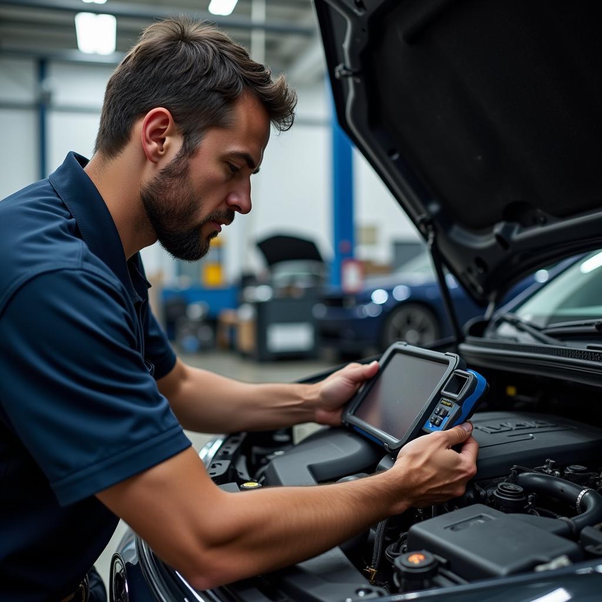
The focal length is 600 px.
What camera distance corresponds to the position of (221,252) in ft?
38.4

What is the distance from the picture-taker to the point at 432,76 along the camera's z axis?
4.90ft

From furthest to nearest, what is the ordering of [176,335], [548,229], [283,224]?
[283,224], [176,335], [548,229]

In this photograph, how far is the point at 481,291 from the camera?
191 cm

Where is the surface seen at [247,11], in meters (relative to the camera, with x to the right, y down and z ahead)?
(-0.91, -4.89, 10.21)

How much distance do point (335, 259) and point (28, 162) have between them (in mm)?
7234

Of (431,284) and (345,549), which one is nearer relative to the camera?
(345,549)

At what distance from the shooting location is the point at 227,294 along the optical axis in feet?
33.1

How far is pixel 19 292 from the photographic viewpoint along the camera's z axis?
855mm

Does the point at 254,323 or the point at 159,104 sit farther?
the point at 254,323

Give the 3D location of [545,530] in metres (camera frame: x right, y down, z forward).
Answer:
(0.36, 0.33, 0.88)

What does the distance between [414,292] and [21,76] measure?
972cm

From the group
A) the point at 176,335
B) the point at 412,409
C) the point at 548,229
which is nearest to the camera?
the point at 412,409

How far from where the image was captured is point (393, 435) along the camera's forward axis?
1.25 m

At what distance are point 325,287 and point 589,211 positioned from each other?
6.24 metres

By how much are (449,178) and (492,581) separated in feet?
3.96

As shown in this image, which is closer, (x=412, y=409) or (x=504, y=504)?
(x=504, y=504)

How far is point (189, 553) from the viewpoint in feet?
2.80

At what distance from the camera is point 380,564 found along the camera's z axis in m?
1.06

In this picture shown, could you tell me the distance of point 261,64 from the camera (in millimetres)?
1288

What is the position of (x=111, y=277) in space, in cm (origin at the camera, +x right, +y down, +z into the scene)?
(-30, -4, 97)

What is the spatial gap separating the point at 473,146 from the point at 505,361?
0.55m

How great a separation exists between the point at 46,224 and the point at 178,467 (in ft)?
1.48
